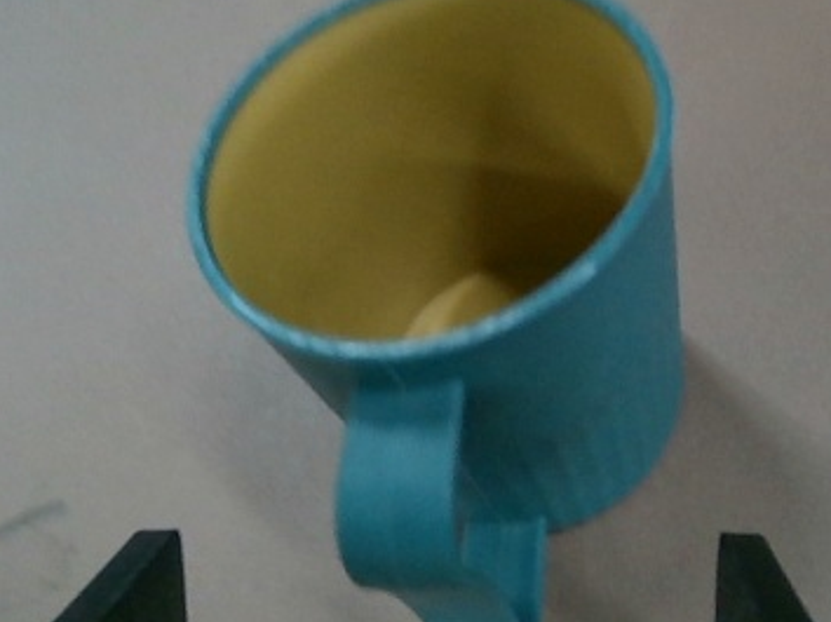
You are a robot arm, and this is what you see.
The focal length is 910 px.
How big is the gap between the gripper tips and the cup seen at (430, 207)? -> 8.9 cm
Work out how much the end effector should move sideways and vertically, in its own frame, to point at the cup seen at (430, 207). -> left by 0.8 cm / up by 6.6 cm
